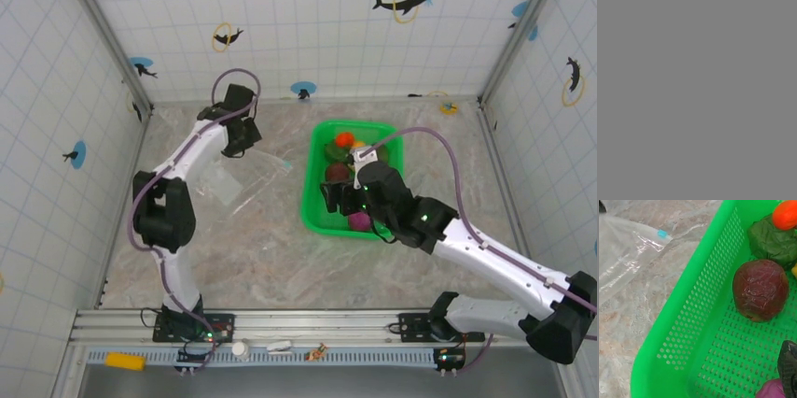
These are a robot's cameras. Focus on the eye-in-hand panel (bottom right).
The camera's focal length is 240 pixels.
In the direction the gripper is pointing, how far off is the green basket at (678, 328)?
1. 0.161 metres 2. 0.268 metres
1. 0.161 metres
